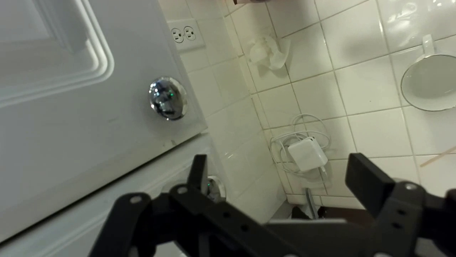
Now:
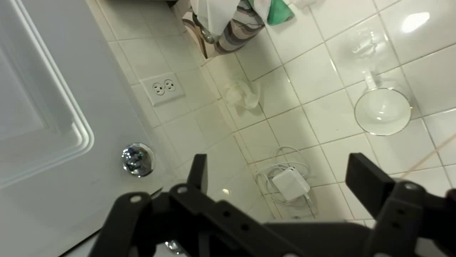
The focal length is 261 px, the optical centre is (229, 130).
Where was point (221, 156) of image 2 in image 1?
[237, 118]
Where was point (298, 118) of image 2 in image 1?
[327, 84]
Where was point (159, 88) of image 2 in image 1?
[178, 35]
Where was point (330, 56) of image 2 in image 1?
[379, 14]
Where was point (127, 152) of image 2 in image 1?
[154, 88]
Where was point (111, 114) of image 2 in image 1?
[136, 37]
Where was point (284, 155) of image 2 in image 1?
[305, 124]
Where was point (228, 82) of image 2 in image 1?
[253, 38]
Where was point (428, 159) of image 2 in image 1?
out of view
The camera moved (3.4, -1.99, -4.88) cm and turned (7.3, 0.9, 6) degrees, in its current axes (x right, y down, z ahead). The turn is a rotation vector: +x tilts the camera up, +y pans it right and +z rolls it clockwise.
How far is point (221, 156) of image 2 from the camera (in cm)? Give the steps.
Same point in image 1: (237, 118)
Lens distortion: small
Corrected for the turn = (237, 118) rotated by (-7.3, -0.9, -6) degrees = (233, 151)
Parallax in x = 233 - 221 = 12 px
Pixels from centre = 233 - 229 = 4 px
Depth = (focal length × move right - pixels from centre × move ahead) / parallax = (261 × 3.4 - 4 × (-4.88)) / 12 = (887.4 - (-19.52)) / 12 = 906.92 / 12 = 75.6 cm
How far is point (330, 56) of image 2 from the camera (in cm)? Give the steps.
Same point in image 1: (379, 14)
Lens distortion: small
Corrected for the turn = (379, 14) rotated by (-7.3, -0.9, -6) degrees = (356, 39)
Parallax in x = 356 - 330 = 26 px
Pixels from centre = 356 - 229 = 127 px
Depth = (focal length × move right - pixels from centre × move ahead) / parallax = (261 × 3.4 - 127 × (-4.88)) / 26 = (887.4 - (-619.76)) / 26 = 1507.16 / 26 = 58.0 cm
